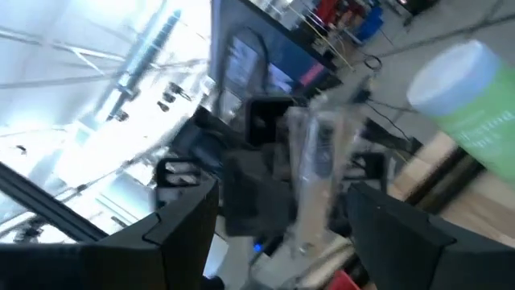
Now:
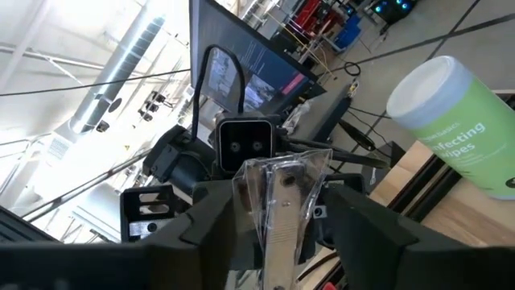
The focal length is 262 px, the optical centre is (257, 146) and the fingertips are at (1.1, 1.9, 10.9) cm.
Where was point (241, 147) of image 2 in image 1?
[265, 124]
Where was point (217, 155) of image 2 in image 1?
[243, 132]
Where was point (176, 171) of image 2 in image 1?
[198, 149]
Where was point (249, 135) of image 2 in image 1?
[272, 116]
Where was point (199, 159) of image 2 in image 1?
[222, 138]
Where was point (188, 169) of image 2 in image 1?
[209, 148]
